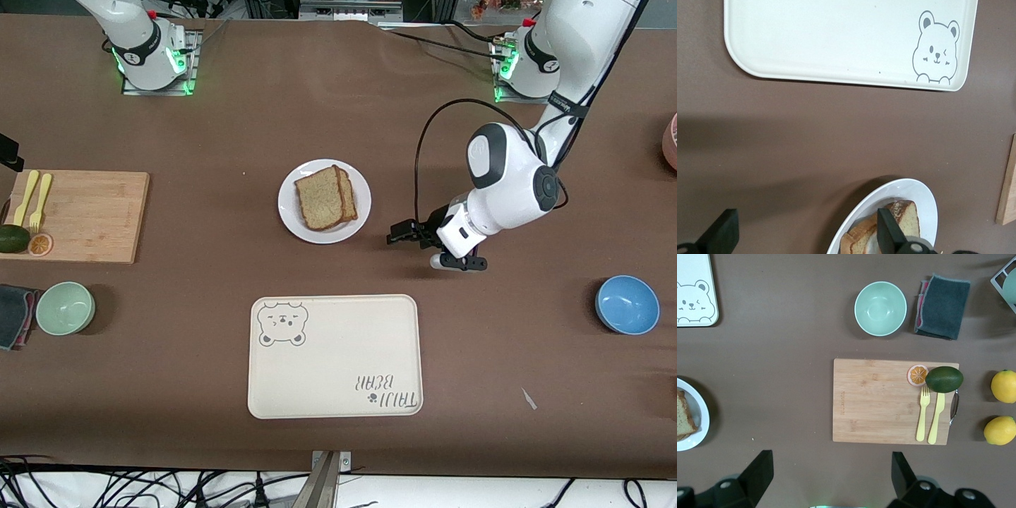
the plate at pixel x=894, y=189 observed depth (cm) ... 32.2
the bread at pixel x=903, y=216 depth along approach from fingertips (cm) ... 11.9
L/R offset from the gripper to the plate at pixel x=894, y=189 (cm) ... right 10.8
